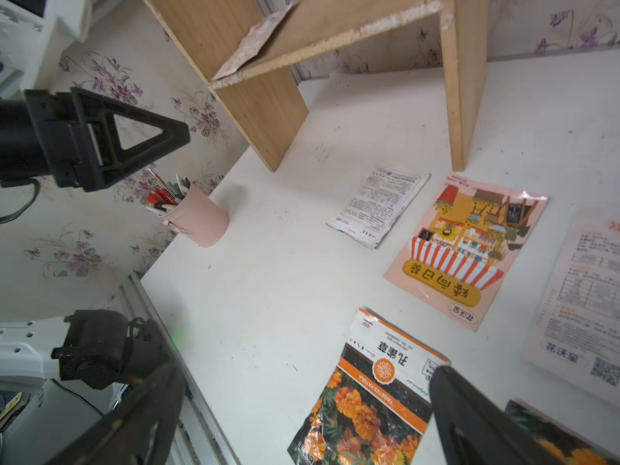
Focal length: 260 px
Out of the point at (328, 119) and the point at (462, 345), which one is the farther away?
point at (328, 119)
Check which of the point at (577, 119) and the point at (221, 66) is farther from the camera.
point at (221, 66)
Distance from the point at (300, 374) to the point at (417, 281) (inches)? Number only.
7.3
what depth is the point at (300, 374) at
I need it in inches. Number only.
13.2
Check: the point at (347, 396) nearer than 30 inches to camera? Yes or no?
yes
